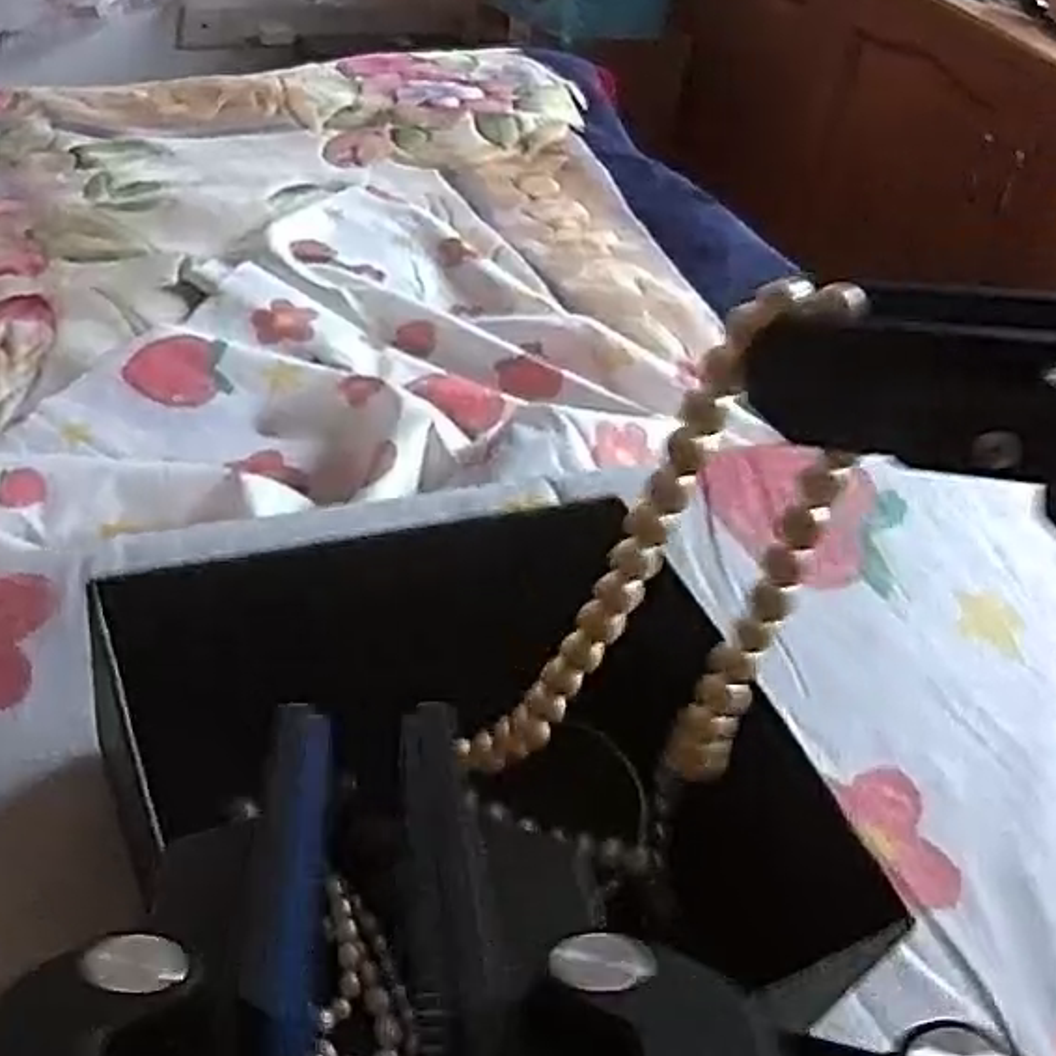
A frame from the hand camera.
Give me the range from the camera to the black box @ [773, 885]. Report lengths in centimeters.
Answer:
21.9
